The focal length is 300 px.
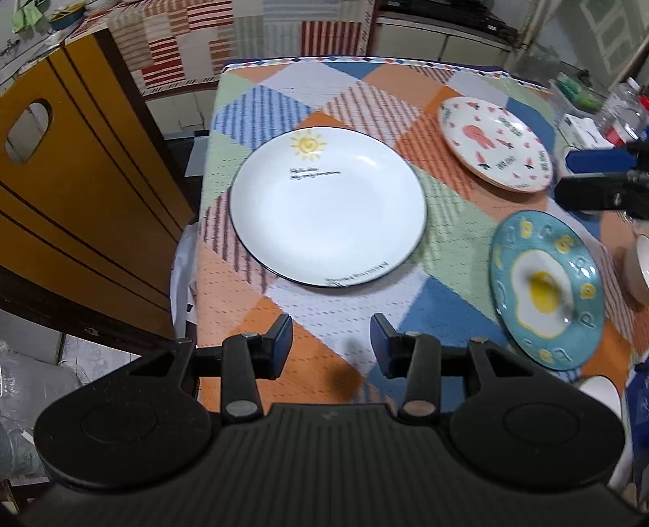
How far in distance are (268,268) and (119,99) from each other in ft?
1.25

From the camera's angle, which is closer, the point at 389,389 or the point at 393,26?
the point at 389,389

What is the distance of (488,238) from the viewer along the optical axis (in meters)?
0.33

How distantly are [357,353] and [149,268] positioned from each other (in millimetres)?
403

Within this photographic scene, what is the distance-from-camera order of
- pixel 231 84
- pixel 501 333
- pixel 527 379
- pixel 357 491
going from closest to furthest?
pixel 357 491
pixel 527 379
pixel 501 333
pixel 231 84

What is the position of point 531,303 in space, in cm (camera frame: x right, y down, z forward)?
(23.7, 6.1, 29.1)

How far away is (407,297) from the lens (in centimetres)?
29.2

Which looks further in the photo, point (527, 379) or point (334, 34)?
point (334, 34)

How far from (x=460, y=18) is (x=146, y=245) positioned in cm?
151.6

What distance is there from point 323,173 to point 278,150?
6.1 cm

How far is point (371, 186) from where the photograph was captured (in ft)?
1.13

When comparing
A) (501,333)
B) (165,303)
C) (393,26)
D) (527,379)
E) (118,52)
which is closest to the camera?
(527,379)

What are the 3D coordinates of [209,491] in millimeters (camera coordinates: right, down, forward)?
(-20, 40, 35)

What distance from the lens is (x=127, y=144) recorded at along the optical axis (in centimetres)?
38.9

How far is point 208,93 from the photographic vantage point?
1165 millimetres

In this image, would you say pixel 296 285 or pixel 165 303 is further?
pixel 165 303

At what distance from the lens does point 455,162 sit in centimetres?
38.3

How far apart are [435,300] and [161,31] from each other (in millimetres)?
1314

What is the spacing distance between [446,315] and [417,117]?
1.003 ft

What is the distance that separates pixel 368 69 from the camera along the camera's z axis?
48.0 cm

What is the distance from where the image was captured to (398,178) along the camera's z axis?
332mm

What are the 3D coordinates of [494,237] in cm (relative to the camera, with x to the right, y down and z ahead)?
(18.3, -1.5, 29.7)

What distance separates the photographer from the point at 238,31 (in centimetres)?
93.3
